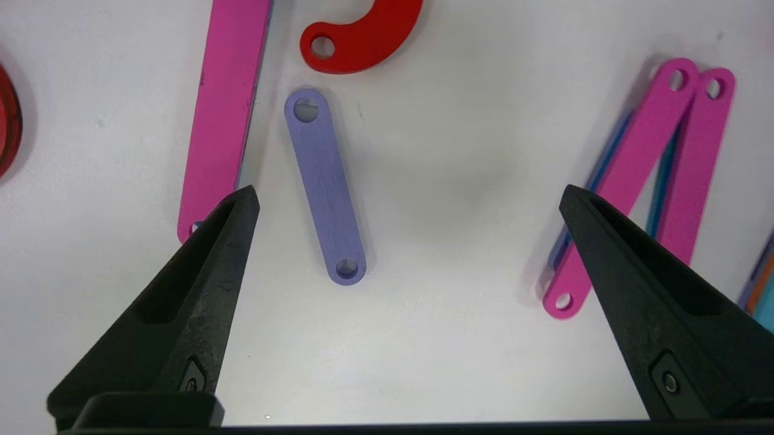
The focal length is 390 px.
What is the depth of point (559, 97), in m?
0.177
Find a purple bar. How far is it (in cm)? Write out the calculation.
Position in the image: (326, 187)
Endpoints: (301, 88), (350, 285)
Span in pixels = √((350 − 301)² + (285 − 88)²) = 203 px
Physical span ≈ 8.8 cm
Depth = focal length × physical span ÷ span in pixels = 390 × 8.8 ÷ 203 = 16.9 cm
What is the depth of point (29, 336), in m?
0.171
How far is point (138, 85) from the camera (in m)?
0.155
